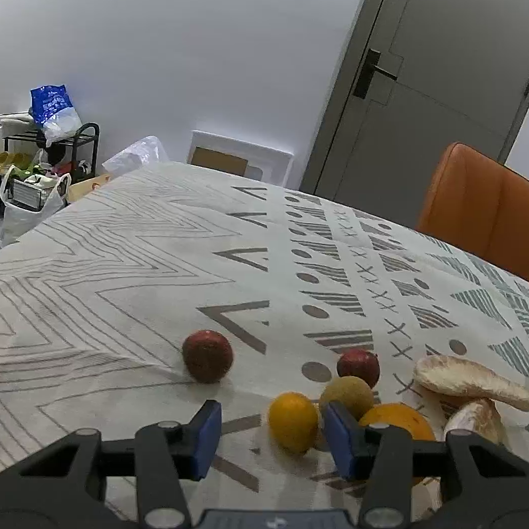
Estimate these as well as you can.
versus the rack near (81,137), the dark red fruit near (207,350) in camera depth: closer
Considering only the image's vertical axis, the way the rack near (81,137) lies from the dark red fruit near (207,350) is up.
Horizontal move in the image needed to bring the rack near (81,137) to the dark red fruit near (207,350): right.
